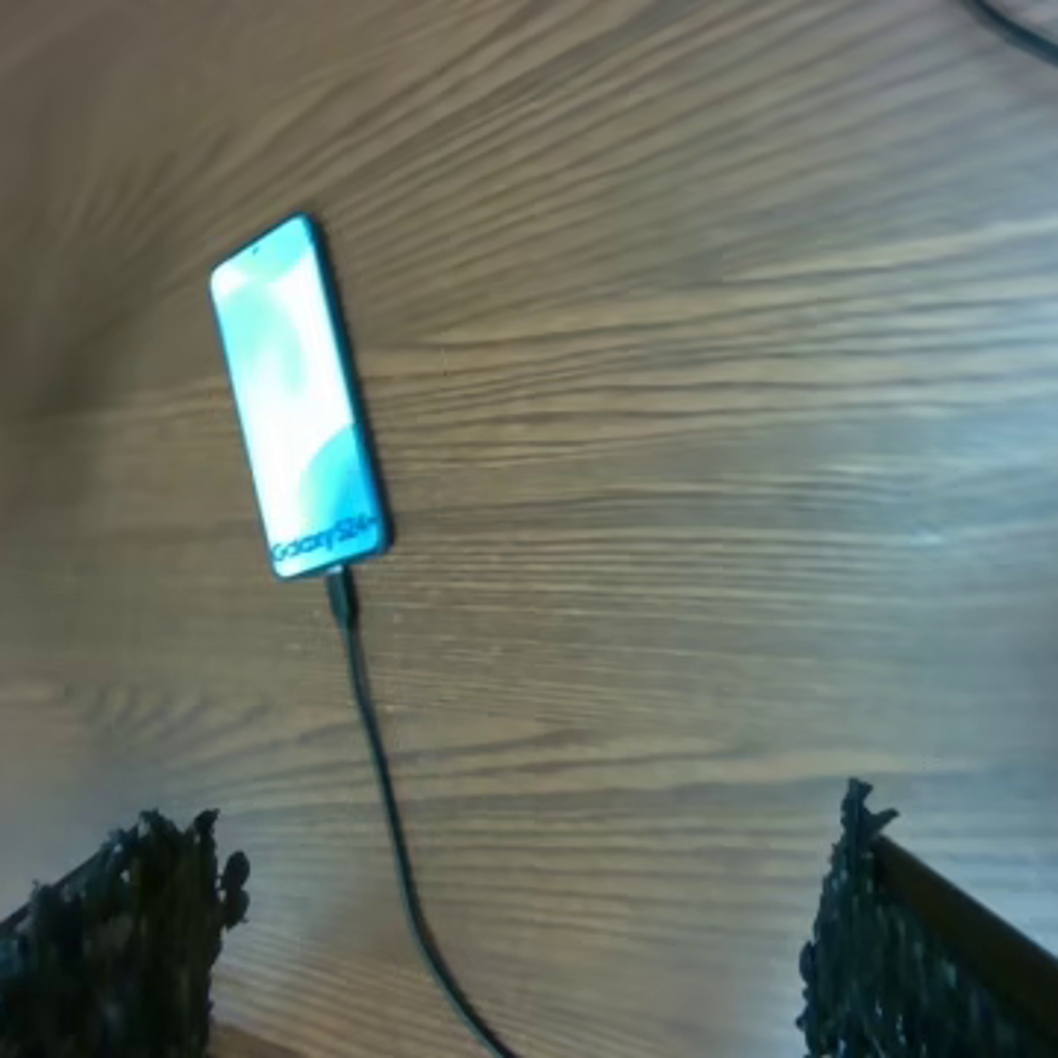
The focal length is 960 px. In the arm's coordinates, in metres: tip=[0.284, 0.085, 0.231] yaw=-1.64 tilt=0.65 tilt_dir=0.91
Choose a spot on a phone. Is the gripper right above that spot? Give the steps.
Phone: at (277, 312)
Where the gripper would land: (943, 582)
Offset right in the picture ≈ -0.289 m
Offset up in the picture ≈ 0.102 m
Picture right, in the arm's axes = (cos(yaw), sin(yaw)) = (cos(-1.64), sin(-1.64)) = (-0.069, -0.998)
Picture up, in the arm's axes = (-sin(yaw), cos(yaw)) = (0.998, -0.069)
Move = offset right × picture right + offset up × picture up = -0.289 × (-0.069, -0.998) + 0.102 × (0.998, -0.069) = (0.122, 0.281) m
Target = tip + move = (0.284, 0.085) + (0.122, 0.281) = (0.406, 0.366) m
Distance to move = √(0.122² + 0.281²) = 0.306 m
Lined up (within 0.02 m)? 0.306 ≥ 0.02, so no
